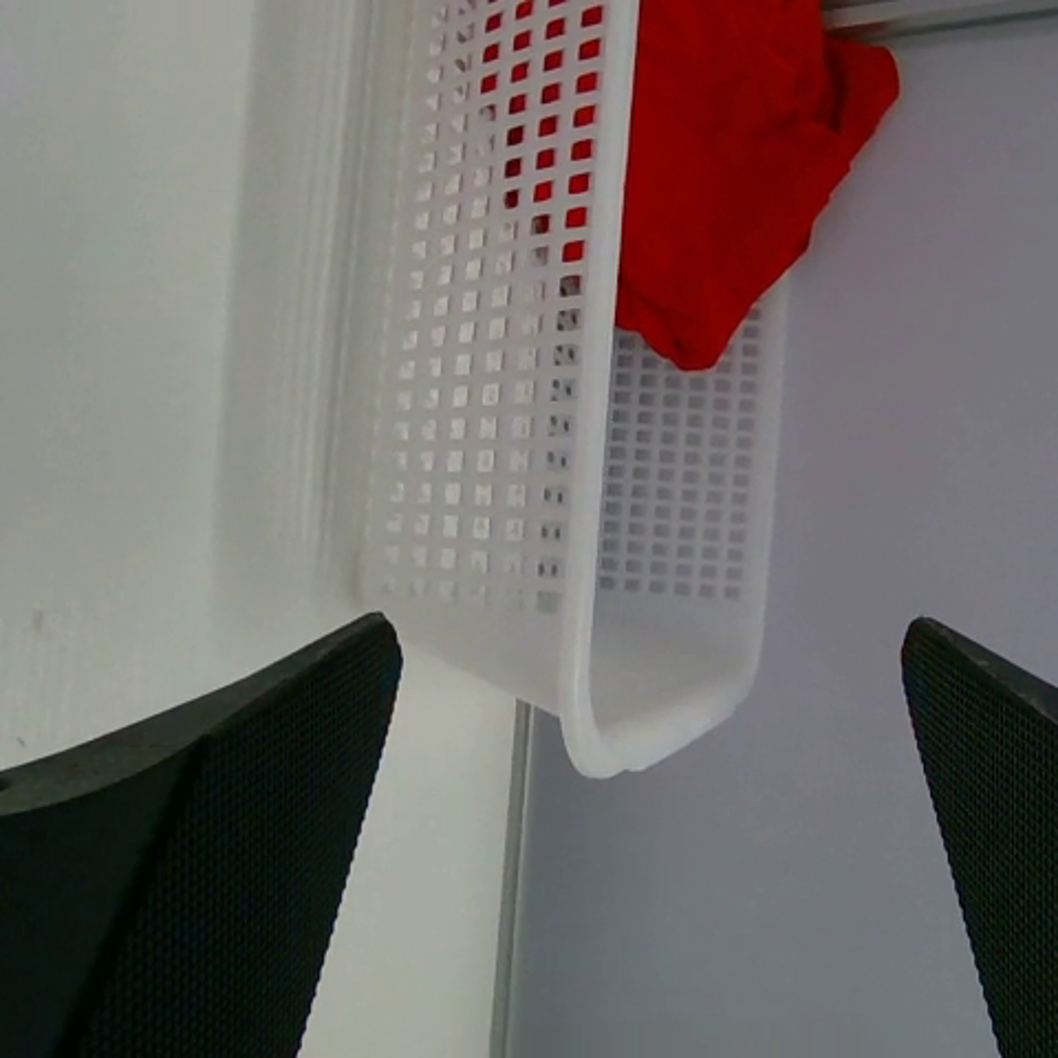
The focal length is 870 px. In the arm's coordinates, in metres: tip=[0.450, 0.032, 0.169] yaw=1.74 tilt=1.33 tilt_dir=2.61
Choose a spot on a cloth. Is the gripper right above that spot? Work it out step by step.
Cloth: at (757, 109)
Going straight down, the gripper lands at: (52, 591)
Gap right in the picture ≈ 0.279 m
Gap up in the picture ≈ 0.215 m
Picture right, in the arm's axes = (cos(yaw), sin(yaw)) = (cos(1.74), sin(1.74)) = (-0.168, 0.986)
Picture up, in the arm's axes = (-sin(yaw), cos(yaw)) = (-0.986, -0.168)
Move = gap right × picture right + gap up × picture up = 0.279 × (-0.168, 0.986) + 0.215 × (-0.986, -0.168) = (-0.259, 0.239) m
Target = tip + move = (0.450, 0.032) + (-0.259, 0.239) = (0.191, 0.271) m
Distance to move = √((-0.259)² + 0.239²) = 0.352 m
Lined up (within 0.02 m)? 0.352 ≥ 0.02, so no
